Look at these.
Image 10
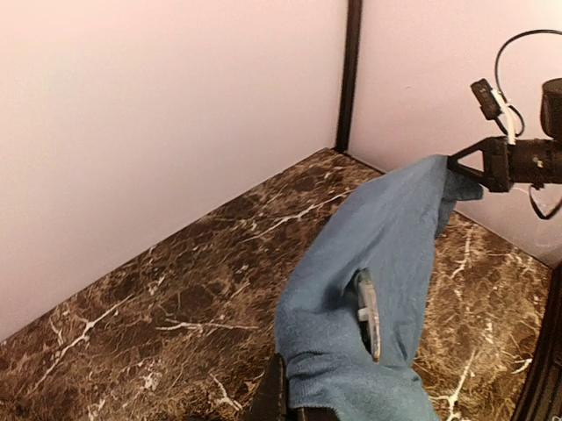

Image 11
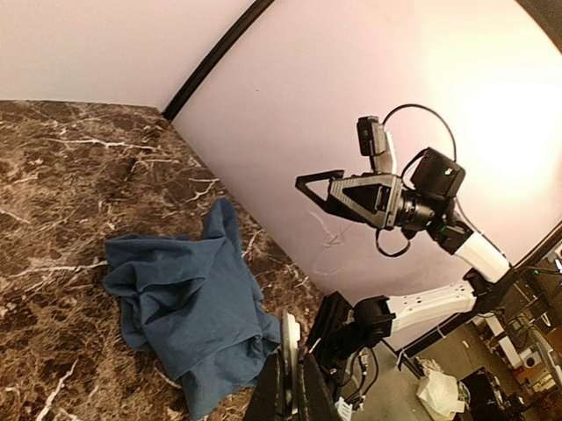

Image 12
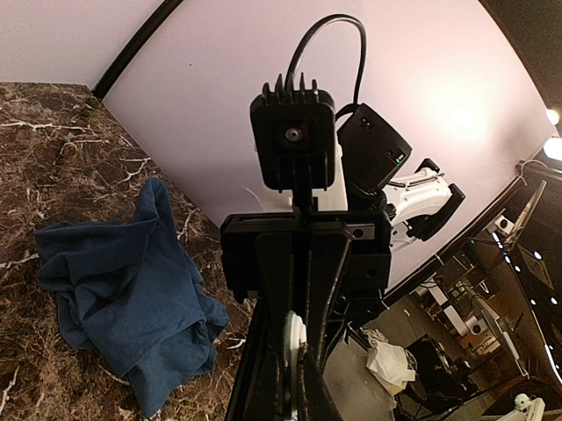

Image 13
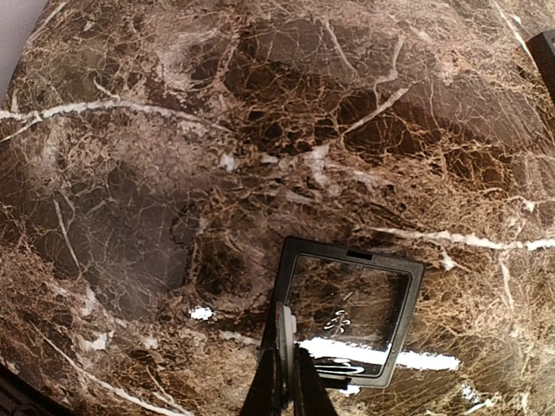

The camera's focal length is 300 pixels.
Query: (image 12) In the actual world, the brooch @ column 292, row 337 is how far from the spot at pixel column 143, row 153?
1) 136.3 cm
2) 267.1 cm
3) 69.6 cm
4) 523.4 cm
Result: 3
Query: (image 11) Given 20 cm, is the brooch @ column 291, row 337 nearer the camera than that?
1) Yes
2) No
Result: 1
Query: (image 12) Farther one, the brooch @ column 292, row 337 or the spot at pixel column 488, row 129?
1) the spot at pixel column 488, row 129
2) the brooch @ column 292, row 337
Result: 1
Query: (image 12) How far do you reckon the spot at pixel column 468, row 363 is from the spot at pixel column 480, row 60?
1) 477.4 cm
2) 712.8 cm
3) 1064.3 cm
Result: 1
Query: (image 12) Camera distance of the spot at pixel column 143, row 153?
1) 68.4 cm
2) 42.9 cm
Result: 1
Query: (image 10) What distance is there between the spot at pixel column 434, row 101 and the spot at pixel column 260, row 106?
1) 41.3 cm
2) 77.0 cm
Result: 1
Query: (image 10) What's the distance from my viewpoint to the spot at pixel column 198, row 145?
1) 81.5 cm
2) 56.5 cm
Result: 2
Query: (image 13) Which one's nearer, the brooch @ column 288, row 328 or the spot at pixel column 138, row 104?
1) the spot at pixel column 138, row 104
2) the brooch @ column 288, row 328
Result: 2
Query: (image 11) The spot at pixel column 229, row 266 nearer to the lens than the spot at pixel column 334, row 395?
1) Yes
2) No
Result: 1
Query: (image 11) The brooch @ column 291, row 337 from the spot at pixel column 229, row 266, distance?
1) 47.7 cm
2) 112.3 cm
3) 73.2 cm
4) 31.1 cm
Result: 4
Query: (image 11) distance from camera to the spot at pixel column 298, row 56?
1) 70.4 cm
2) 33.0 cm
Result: 1
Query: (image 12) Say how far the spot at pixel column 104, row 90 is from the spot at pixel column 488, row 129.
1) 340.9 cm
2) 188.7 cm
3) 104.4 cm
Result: 3
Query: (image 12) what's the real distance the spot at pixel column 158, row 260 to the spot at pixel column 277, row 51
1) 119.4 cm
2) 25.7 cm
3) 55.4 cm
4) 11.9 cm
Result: 3
